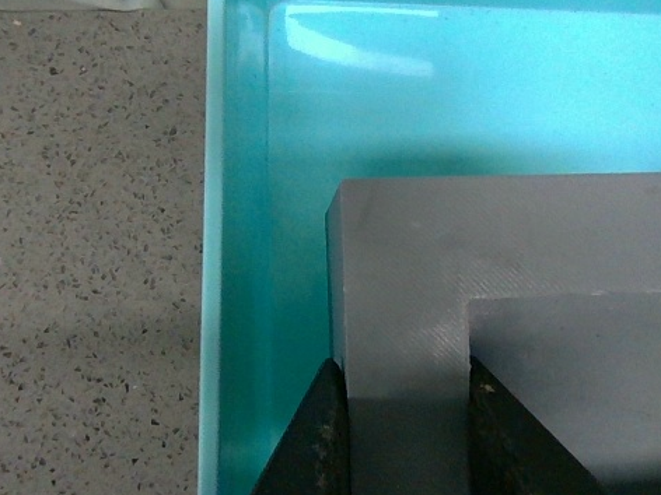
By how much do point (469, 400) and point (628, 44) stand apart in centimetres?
22.6

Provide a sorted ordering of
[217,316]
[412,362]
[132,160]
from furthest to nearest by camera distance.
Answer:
[132,160], [217,316], [412,362]

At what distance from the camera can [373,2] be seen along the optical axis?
24.0cm

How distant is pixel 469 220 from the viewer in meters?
0.090

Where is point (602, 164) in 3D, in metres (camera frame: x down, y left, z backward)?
(-0.035, -0.115, -0.235)

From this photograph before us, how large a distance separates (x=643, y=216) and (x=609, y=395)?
0.118 feet

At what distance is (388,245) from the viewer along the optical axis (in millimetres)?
89

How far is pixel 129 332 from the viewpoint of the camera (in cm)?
20.9

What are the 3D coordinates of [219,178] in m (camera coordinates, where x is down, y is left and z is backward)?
(-0.014, 0.023, -0.118)

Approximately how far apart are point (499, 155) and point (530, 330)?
14.3 cm

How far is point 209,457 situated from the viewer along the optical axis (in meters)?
0.107

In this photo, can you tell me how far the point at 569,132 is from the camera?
237 mm

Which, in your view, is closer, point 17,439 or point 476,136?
point 17,439

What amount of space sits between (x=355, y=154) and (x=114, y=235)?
9.9 centimetres

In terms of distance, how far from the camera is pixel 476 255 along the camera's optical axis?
8.9cm

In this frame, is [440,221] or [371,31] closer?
[440,221]

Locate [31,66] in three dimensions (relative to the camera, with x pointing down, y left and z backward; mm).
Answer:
(-73, 120, -230)

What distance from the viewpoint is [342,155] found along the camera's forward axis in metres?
0.228

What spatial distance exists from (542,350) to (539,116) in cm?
16.1

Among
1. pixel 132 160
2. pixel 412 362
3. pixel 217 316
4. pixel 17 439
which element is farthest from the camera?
pixel 132 160

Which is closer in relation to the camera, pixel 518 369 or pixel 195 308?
pixel 518 369

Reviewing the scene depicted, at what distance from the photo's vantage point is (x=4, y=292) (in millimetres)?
209
